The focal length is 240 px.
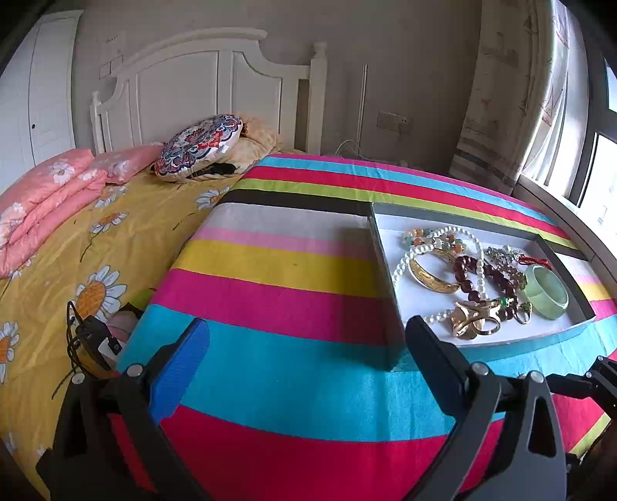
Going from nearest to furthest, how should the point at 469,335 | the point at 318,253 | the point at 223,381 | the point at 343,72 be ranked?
the point at 223,381
the point at 469,335
the point at 318,253
the point at 343,72

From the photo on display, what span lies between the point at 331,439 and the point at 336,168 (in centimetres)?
43.2

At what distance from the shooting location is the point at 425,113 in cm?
91.4

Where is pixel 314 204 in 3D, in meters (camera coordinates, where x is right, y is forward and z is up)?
(0.009, 0.305, 0.064)

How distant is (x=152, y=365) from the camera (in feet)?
0.245

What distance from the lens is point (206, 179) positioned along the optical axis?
791 mm

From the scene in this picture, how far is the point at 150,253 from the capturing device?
0.443 meters

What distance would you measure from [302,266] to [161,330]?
130 mm

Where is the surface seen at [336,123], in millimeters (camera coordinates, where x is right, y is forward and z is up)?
(134, 1006, 623)

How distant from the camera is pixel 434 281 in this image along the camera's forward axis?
18.8 centimetres

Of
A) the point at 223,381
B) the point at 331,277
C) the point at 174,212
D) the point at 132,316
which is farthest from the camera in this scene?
the point at 174,212

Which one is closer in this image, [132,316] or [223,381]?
[223,381]

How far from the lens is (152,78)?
0.829 meters

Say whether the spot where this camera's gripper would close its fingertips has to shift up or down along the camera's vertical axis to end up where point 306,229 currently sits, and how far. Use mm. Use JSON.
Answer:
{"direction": "up", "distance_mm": 62}

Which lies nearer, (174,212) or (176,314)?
(176,314)

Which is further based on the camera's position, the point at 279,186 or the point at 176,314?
the point at 279,186

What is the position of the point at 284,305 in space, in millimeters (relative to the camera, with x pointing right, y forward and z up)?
(-17, 174, -38)

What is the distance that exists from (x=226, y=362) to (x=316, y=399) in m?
0.060

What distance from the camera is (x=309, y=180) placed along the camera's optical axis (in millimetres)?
376

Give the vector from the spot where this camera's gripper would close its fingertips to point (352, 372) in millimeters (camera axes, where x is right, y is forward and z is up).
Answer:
(28, 3, -38)

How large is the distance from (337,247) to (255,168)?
10.65 inches

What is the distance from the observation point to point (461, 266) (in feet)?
0.622

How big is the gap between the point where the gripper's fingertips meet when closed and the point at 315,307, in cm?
4.4

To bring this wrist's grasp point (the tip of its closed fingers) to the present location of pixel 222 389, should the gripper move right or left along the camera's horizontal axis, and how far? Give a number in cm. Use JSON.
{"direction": "left", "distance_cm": 5.0}

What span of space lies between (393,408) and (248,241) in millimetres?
194

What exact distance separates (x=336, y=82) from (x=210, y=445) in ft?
3.975

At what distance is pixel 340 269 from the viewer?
0.684 feet
